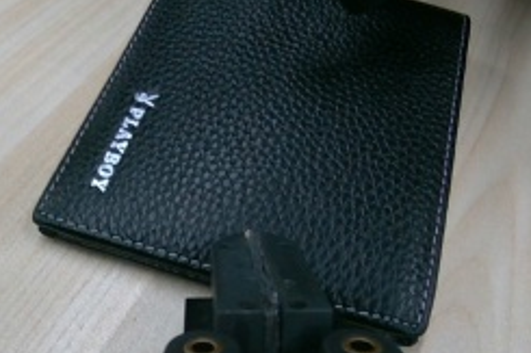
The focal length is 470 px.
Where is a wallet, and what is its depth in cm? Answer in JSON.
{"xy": [269, 124], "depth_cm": 13.1}
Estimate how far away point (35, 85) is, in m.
0.151
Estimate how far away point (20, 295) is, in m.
0.116
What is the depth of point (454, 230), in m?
0.131
